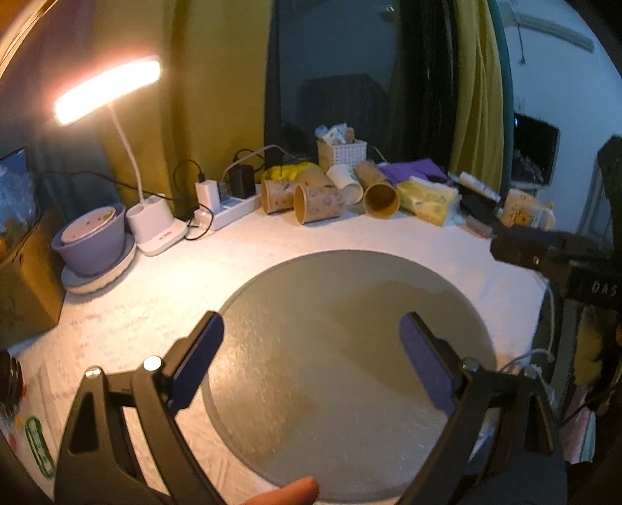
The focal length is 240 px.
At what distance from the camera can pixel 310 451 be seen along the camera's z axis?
134 millimetres

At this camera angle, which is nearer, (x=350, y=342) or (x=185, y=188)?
(x=350, y=342)

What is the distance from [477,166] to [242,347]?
1183 millimetres

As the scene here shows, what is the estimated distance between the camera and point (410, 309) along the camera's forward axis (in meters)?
0.255

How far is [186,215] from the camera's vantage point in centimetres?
44.9

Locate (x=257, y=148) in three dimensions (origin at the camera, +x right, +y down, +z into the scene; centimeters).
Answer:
(-11.8, -23.5, 50.1)

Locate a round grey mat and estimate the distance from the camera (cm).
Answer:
(350, 330), 23.7 cm

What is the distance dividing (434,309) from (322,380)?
0.156 meters

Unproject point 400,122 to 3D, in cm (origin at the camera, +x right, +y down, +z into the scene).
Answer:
(45.3, -64.2, 99.1)

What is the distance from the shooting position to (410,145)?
1.031 m

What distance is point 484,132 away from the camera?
0.775 meters

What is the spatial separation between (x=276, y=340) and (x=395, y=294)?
15.2 cm

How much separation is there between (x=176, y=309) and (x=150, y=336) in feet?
0.169

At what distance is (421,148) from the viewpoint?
0.973 metres

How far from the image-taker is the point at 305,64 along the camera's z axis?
0.515 meters

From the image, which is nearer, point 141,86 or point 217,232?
point 141,86

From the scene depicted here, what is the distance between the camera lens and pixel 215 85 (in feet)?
1.149

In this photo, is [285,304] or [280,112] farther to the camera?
[280,112]

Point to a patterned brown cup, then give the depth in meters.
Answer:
(316, 203), 0.405 meters
